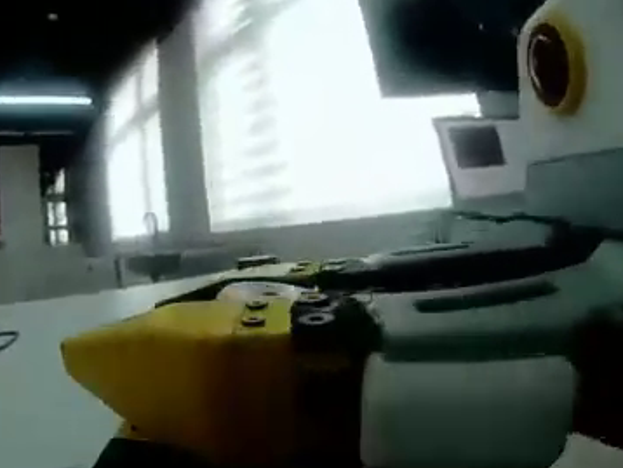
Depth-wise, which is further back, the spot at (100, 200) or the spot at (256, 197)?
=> The spot at (100, 200) is deeper.
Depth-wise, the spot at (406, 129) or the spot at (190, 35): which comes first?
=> The spot at (406, 129), it seems.
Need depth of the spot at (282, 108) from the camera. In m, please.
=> Estimated at 1.81 meters.
